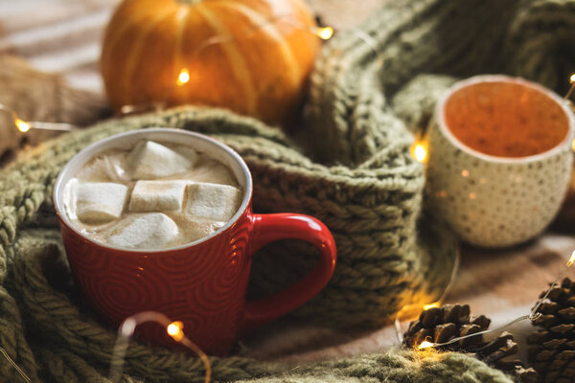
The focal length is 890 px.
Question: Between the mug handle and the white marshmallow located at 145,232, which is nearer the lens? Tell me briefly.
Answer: the white marshmallow

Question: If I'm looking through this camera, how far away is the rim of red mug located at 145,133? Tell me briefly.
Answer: That's 42.1 cm.

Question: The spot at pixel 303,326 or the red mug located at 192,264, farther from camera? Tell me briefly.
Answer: The spot at pixel 303,326 sits farther back.

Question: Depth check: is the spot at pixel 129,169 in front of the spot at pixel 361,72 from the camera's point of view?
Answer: yes

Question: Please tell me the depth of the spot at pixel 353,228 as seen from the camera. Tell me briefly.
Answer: 43.4 cm or so.

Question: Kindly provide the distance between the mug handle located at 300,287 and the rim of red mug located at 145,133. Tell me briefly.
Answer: roughly 10.5 cm

